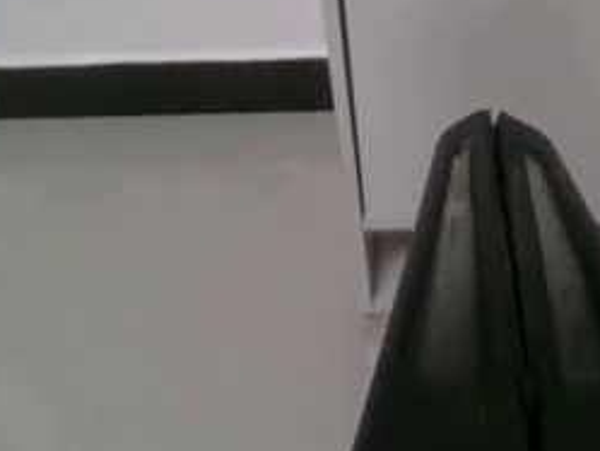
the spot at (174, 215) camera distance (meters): 0.73
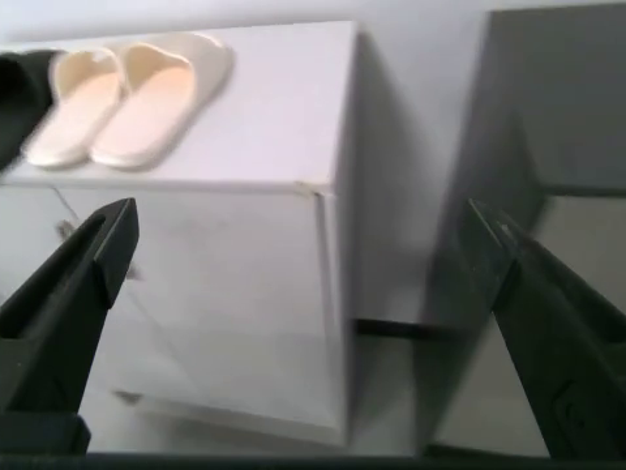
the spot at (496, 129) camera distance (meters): 0.43
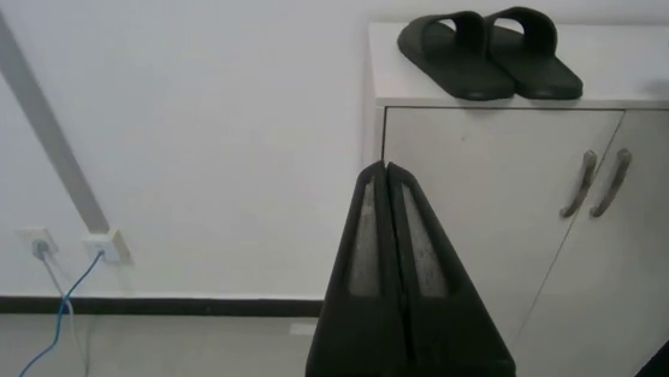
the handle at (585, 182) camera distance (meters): 0.39
